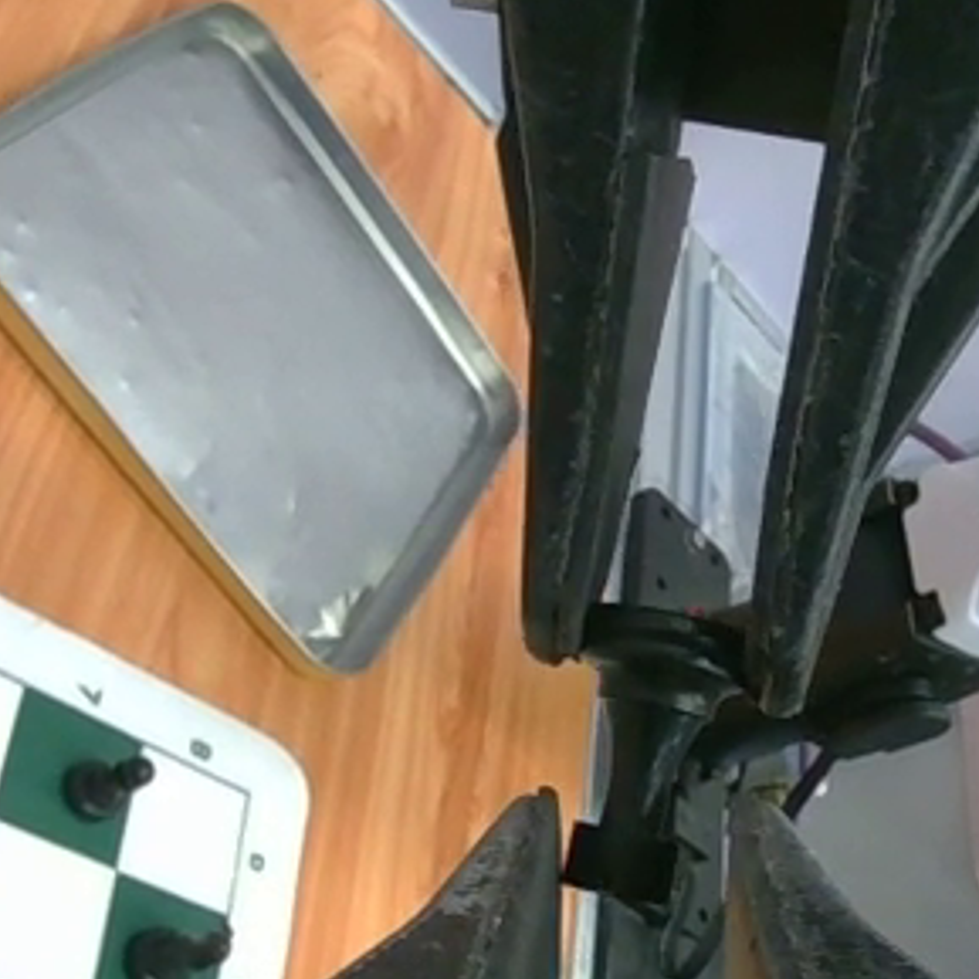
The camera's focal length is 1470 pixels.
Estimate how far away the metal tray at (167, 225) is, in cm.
45.6
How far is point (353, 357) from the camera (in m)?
0.515
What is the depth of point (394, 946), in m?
0.101
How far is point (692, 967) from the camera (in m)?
0.563
